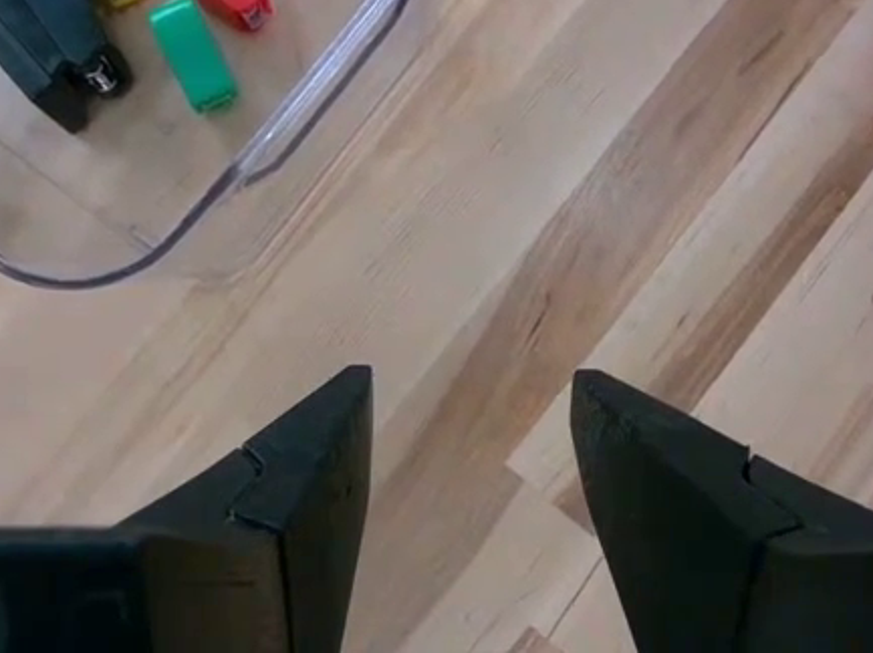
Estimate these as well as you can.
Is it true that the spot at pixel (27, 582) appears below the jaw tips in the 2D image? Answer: yes
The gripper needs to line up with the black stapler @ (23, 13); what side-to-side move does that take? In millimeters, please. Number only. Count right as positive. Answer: -144
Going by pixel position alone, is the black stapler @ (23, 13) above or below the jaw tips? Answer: above
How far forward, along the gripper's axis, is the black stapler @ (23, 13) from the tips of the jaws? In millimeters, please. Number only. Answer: 143
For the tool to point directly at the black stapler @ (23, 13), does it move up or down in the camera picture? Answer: up
